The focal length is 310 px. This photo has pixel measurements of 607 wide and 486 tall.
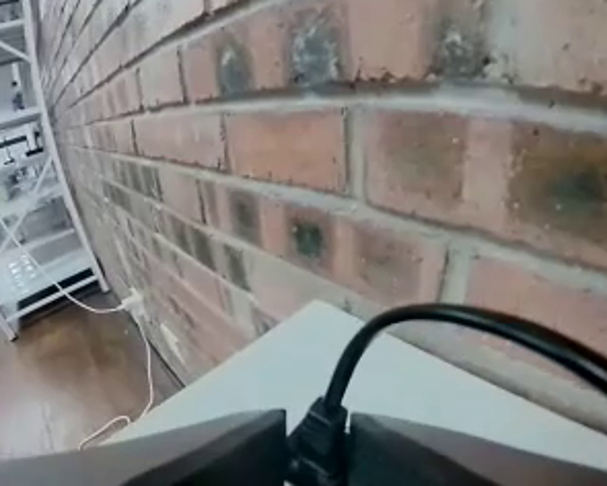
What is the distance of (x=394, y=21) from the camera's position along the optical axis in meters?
0.113

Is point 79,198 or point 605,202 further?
point 79,198

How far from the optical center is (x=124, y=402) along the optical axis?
0.948 meters

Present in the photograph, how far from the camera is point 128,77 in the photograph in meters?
0.340

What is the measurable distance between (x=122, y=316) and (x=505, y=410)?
1596 mm

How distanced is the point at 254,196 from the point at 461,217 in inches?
5.99

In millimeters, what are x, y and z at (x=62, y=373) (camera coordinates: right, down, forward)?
(-995, 526, 1049)

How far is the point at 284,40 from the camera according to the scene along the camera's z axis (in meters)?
0.156

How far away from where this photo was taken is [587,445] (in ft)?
0.307

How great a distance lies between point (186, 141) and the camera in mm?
281

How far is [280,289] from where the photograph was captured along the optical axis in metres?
0.253

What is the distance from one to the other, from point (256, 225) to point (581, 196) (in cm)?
20.8

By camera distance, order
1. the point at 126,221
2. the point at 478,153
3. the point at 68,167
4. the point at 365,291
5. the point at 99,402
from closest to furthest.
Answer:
1. the point at 478,153
2. the point at 365,291
3. the point at 126,221
4. the point at 99,402
5. the point at 68,167

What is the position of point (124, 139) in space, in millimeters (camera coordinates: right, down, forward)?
(-271, -158, 428)

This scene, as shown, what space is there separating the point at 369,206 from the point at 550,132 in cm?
9.1

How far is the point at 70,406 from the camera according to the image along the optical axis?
915 millimetres

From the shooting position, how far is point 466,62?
0.328ft

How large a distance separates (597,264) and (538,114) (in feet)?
0.199

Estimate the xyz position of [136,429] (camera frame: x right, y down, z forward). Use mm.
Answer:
(-89, 97, 139)

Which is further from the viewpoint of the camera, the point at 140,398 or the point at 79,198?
the point at 79,198

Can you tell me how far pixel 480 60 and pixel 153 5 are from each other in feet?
0.988

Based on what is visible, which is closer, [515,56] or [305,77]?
[515,56]

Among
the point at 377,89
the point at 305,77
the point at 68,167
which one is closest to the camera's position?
the point at 377,89
